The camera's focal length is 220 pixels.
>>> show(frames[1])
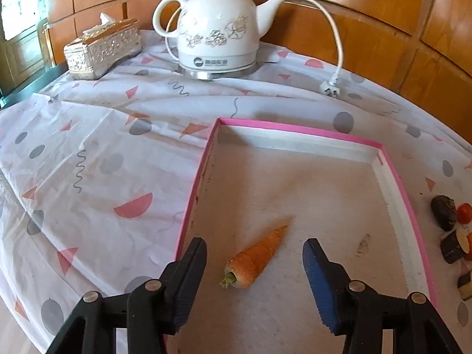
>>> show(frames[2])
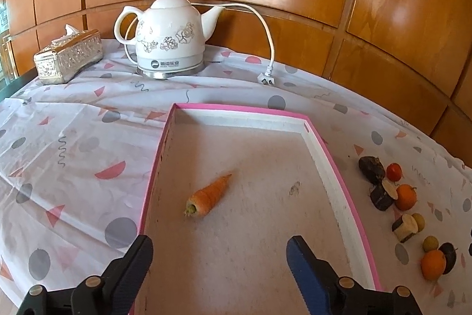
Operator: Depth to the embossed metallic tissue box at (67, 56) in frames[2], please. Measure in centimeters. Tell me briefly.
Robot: Roughly 35.7cm.
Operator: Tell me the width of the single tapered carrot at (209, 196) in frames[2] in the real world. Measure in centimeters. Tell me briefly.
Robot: About 1.9cm across.
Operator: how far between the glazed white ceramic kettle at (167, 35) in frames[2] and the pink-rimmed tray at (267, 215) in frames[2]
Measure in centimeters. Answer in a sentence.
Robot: It's about 35.3cm.
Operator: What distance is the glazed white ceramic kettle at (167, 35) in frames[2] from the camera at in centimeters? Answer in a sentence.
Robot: The camera is 32.6cm from the glazed white ceramic kettle at (167, 35) in frames[2].
